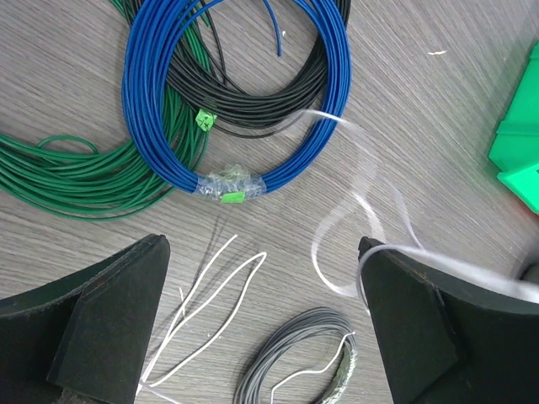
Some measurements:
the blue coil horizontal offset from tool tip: Left by 5.0 cm
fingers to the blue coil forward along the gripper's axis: 8.4 cm
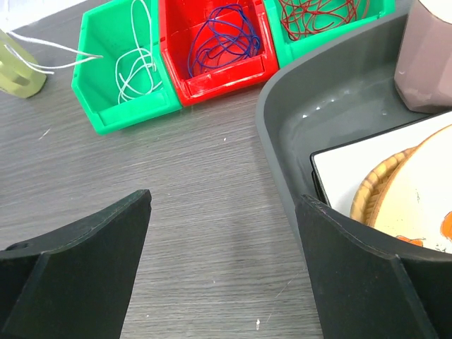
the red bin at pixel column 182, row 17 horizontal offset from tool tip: Left by 6.4 cm
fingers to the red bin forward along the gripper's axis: 34.5 cm
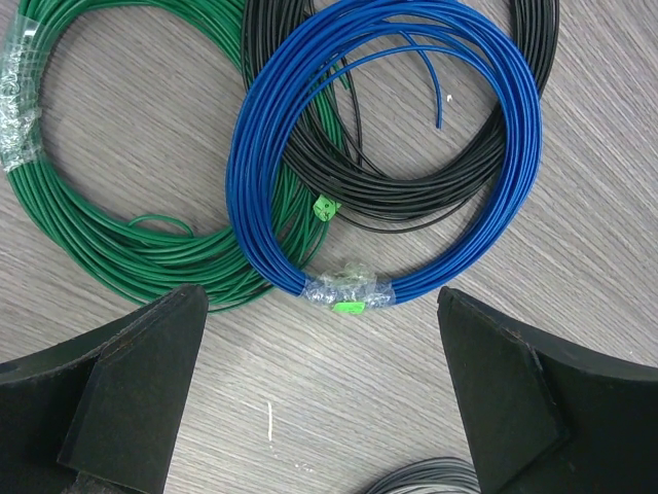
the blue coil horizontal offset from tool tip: Left by 0.9 cm
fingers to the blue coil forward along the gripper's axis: 6.7 cm
